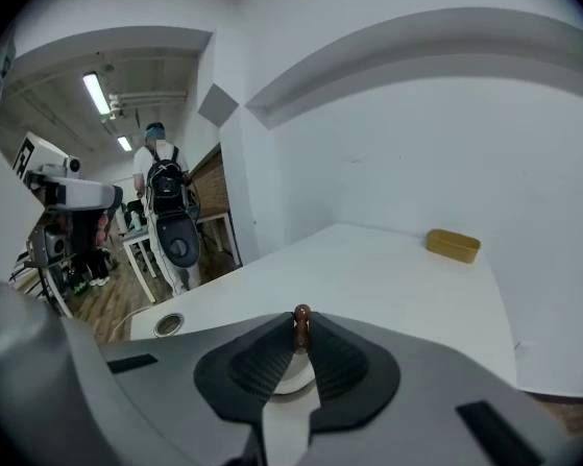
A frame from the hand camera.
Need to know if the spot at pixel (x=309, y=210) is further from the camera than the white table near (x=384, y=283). yes
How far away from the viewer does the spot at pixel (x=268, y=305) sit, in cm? about 29.8 centimetres
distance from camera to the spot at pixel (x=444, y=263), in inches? about 12.7 inches
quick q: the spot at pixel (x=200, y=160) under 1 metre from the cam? no
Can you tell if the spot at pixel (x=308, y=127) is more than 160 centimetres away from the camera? no
